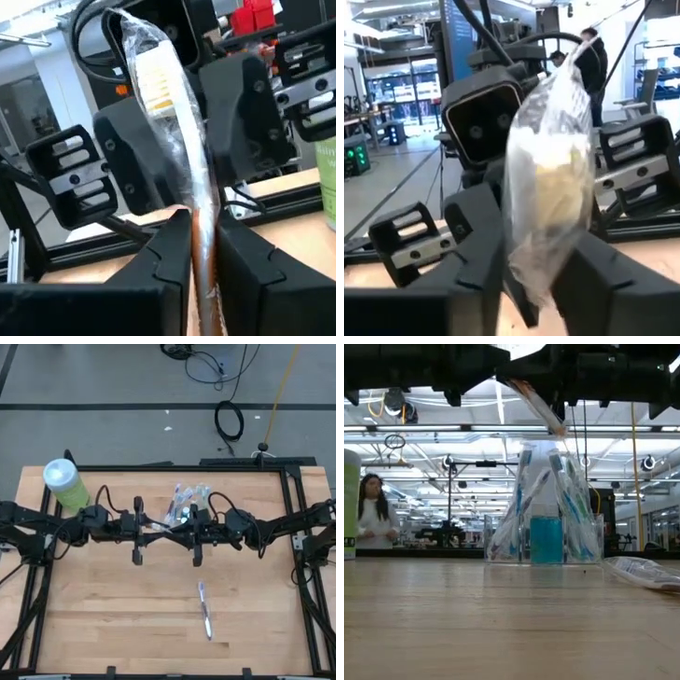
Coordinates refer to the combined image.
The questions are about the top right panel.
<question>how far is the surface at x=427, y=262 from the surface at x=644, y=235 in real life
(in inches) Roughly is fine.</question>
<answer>Straight line: 20 inches.</answer>
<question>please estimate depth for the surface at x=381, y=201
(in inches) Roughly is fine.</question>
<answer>134 inches, roughly.</answer>
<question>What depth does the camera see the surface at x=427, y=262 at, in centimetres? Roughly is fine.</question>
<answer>Roughly 19 centimetres from the viewpoint.</answer>
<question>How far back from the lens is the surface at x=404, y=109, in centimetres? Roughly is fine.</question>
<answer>Close to 506 centimetres.</answer>
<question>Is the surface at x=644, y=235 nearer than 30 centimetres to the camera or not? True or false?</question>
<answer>False.</answer>
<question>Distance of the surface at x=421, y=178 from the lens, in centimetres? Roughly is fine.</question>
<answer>Roughly 404 centimetres from the viewpoint.</answer>
